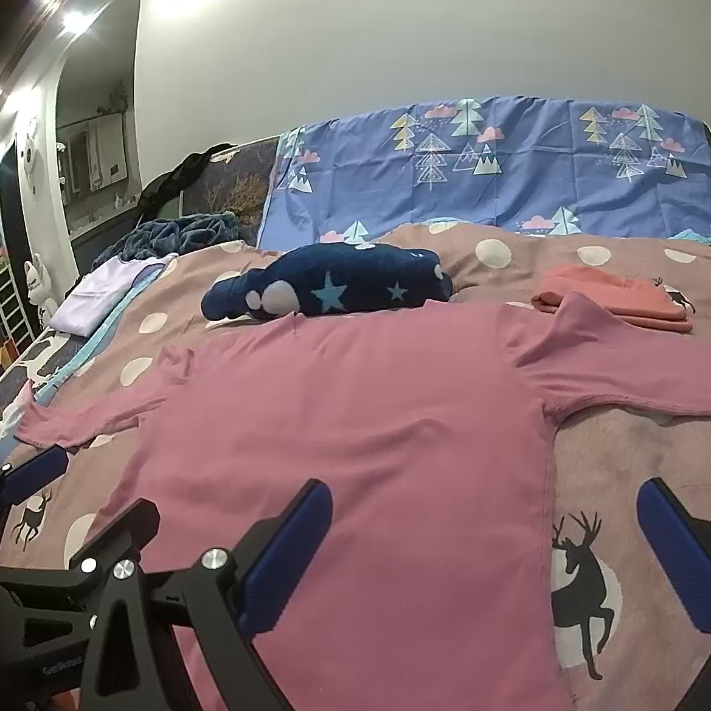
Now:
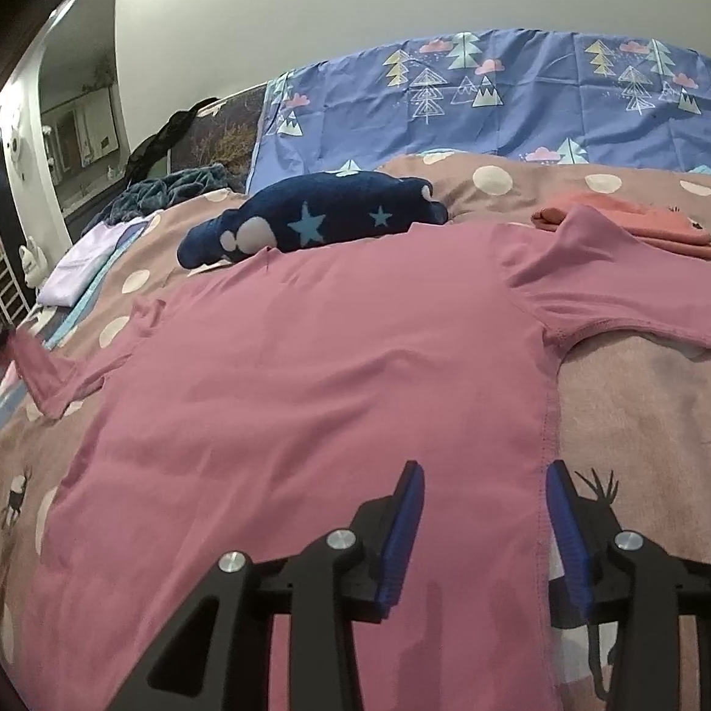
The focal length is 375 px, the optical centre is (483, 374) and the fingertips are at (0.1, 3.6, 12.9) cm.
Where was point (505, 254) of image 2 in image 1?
[509, 335]
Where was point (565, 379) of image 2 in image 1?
[560, 443]
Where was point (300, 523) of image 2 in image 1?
[353, 559]
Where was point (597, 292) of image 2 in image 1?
[586, 372]
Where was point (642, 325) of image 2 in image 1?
[621, 399]
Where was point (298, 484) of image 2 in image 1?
[349, 527]
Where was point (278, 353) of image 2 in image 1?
[314, 416]
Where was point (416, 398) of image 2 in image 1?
[441, 460]
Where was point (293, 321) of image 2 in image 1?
[326, 388]
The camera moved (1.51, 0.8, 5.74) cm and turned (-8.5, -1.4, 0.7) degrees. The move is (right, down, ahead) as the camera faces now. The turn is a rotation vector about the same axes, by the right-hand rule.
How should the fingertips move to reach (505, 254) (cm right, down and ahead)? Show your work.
In image 1: (509, 335)
Lens distortion: too large to triangulate
Estimated depth ≈ 30.7 cm
Right of the camera ≈ 1.8 cm
Down from the camera ≈ -10.2 cm
Offset = (right, down, depth) − fingertips = (1.8, -10.2, 30.7) − (0.1, 3.6, 12.9) = (1.7, -13.8, 17.8) cm
Is that point where the fingertips would close? no
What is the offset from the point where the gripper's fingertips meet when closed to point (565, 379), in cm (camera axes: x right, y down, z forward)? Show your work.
In image 1: (560, 443)
Lens distortion: small
With the camera's turn undone = (560, 443) rotated by (8.5, 1.4, -0.7) degrees = (569, 386)
Disparity in y = 386 − 379 = 7 px, too small to triangulate
Estimated depth ≈ 20.6 cm
Right of the camera = (x − centre x) × depth ÷ focal length = (565 − 483) × 20.6 ÷ 375 = 4.5 cm
Down from the camera = (y − centre y) × depth ÷ focal length = (379 − 374) × 20.6 ÷ 375 = 0.3 cm
Offset = (right, down, depth) − fingertips = (4.5, 0.3, 20.6) − (0.1, 3.6, 12.9) = (4.4, -3.3, 7.7) cm
Is that point where the fingertips would close? no
